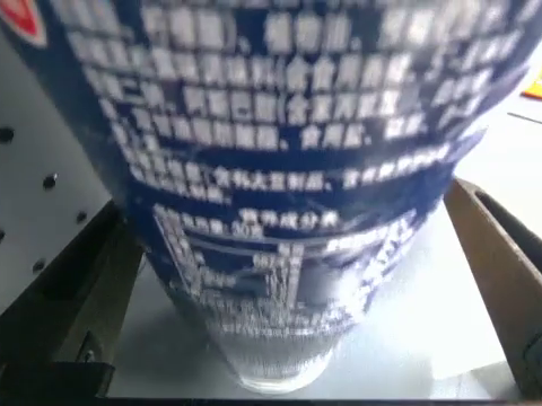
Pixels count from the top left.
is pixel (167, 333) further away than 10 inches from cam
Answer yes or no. No.
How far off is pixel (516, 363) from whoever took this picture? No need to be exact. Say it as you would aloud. Three inches.
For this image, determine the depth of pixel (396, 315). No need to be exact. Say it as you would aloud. Eight inches.
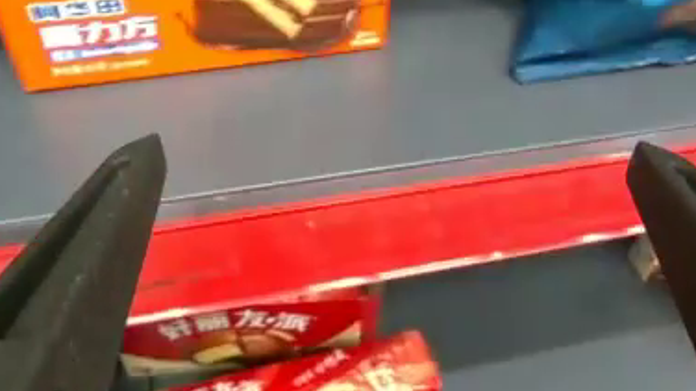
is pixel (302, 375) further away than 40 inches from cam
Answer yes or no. No.
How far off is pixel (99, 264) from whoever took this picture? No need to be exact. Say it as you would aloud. Four inches.
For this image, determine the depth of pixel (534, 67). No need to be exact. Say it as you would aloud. Twelve inches.
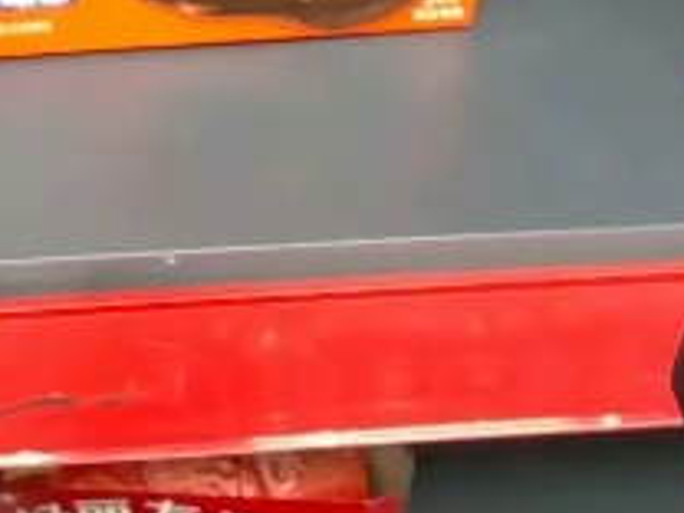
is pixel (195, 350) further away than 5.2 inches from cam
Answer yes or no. Yes.
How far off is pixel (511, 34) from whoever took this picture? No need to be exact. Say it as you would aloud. Thirteen inches.
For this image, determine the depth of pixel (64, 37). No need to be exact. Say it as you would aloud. Twelve inches.
